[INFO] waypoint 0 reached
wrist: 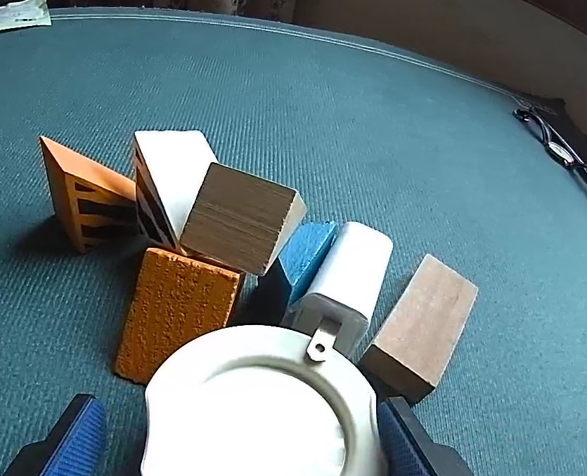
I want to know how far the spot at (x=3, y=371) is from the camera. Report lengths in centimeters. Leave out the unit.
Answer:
11.1
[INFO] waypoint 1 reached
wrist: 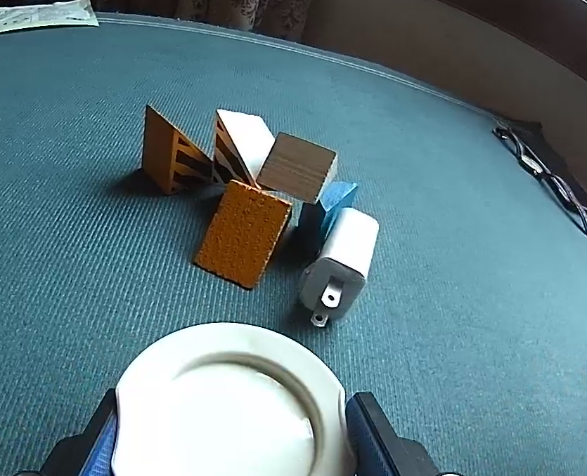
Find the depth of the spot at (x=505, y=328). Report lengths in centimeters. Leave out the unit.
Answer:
22.0
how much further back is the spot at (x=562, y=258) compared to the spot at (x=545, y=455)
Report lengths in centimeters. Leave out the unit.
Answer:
14.9
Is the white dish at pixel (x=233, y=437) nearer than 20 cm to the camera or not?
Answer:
Yes.
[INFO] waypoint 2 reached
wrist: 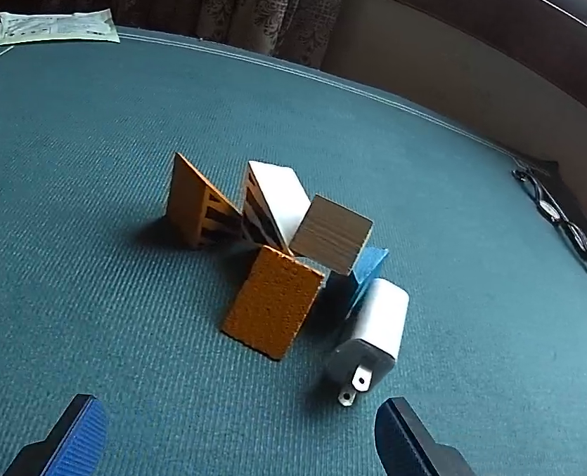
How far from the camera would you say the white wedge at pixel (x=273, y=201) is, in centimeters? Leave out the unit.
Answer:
20.4
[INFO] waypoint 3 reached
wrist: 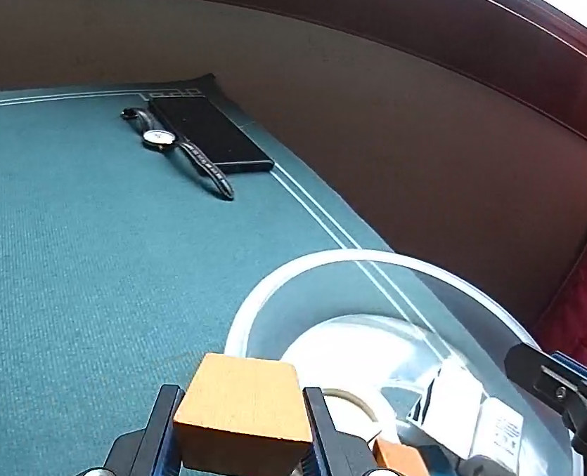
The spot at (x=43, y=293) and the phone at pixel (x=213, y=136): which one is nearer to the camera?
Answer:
spot at (x=43, y=293)
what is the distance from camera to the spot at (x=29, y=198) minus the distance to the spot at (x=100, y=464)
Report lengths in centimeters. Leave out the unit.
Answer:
12.6
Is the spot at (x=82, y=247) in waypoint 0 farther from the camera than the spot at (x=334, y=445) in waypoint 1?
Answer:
Yes.
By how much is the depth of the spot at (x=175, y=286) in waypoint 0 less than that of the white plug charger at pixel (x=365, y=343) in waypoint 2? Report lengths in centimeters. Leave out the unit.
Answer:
3.9
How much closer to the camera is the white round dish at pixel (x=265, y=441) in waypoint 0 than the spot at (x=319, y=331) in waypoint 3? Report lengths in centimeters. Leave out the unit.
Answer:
16.1
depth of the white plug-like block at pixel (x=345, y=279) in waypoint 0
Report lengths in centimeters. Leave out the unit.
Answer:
13.3
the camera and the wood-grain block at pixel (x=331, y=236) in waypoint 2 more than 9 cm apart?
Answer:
Yes.
